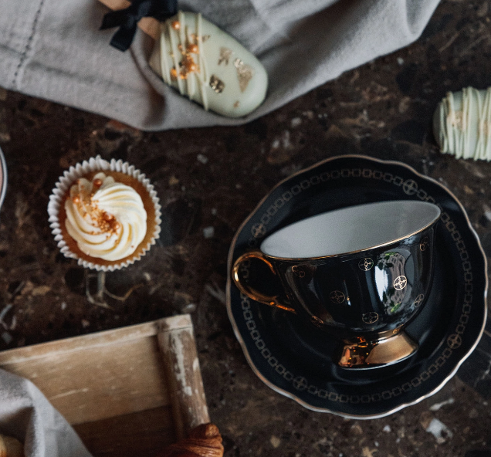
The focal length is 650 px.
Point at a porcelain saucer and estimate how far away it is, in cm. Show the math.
Location: (313, 347)
Endpoints: (324, 410), (403, 164)
Span in the image = √((403 − 324)² + (410 − 164)²) = 258 px
True span ≈ 15.6 cm
Distance = focal length × true span / span in the image = 650 × 15.6 / 258 = 39.3 cm
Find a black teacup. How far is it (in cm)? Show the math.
Location: (354, 275)
Endpoints: (232, 275), (431, 274)
Span in the image = √((431 − 232)² + (275 − 274)²) = 199 px
True span ≈ 11.0 cm
Distance = focal length × true span / span in the image = 650 × 11.0 / 199 = 35.9 cm
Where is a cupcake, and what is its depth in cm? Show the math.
Location: (104, 214)
Endpoints: (62, 176), (146, 251)
Span in the image = √((146 − 62)² + (251 − 176)²) = 113 px
True span ≈ 6.8 cm
Distance = focal length × true span / span in the image = 650 × 6.8 / 113 = 39.1 cm
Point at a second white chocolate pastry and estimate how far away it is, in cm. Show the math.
Location: (209, 66)
Endpoints: (161, 32), (260, 103)
Span in the image = √((260 − 161)² + (103 − 32)²) = 122 px
True span ≈ 7.3 cm
Distance = focal length × true span / span in the image = 650 × 7.3 / 122 = 38.9 cm
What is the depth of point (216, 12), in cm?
40.2
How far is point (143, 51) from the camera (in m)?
0.403
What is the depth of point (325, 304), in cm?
35.6
